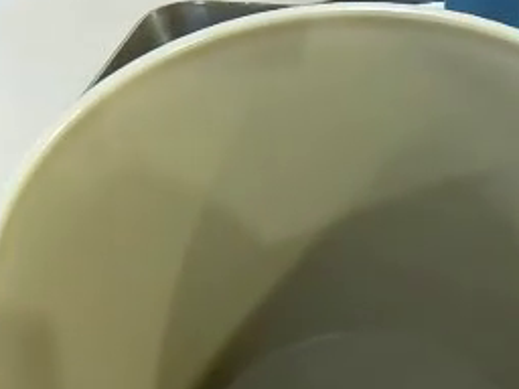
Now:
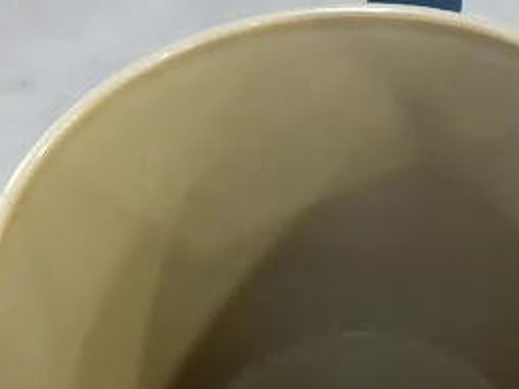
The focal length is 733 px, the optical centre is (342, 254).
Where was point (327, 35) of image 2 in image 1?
moved
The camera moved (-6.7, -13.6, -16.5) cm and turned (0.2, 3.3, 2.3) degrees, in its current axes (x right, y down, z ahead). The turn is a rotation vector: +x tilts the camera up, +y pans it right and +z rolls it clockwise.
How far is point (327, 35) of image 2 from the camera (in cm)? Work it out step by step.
In image 1: it moved, so can't triangulate
Depth by eye ≈ 11.3 cm
